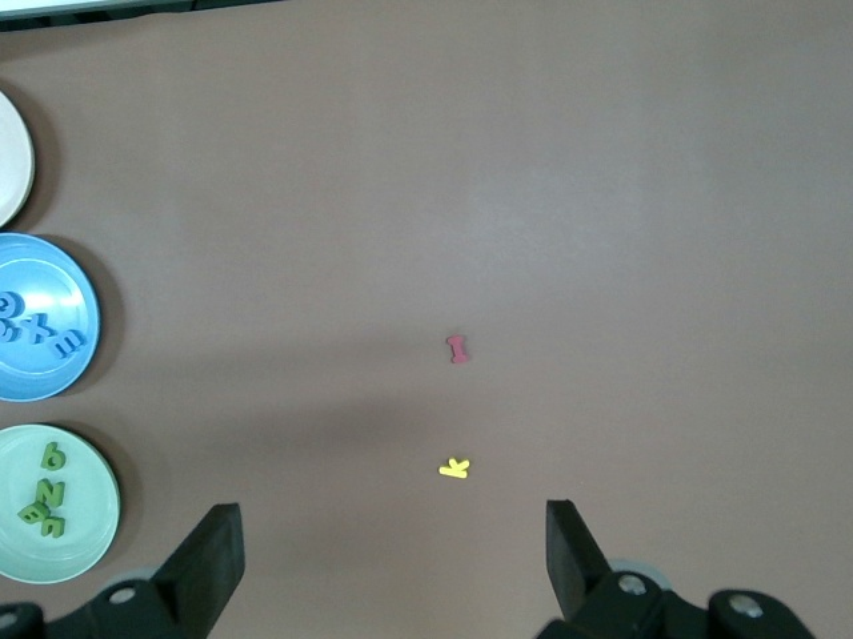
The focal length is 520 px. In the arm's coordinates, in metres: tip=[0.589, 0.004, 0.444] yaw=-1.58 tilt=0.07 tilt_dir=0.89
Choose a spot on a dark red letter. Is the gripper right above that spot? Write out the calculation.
Dark red letter: at (460, 350)
Where the gripper would land: (437, 344)
Error right in the image ≈ 0.026 m
Error up in the image ≈ -0.008 m
Image right, in the arm's axes = (cos(yaw), sin(yaw)) = (cos(-1.58), sin(-1.58)) = (-0.009, -1.000)
Image up, in the arm's axes = (-sin(yaw), cos(yaw)) = (1.000, -0.009)
Move = error right × image right + error up × image up = 0.026 × (-0.009, -1.000) + (-0.008) × (1.000, -0.009) = (-0.008, -0.026) m
Goal = tip + move = (0.589, 0.004) + (-0.008, -0.026) = (0.581, -0.022) m
Distance to move = √((-0.008)² + (-0.026)²) = 0.027 m
Lined up (within 0.02 m)? 0.027 ≥ 0.02, so no
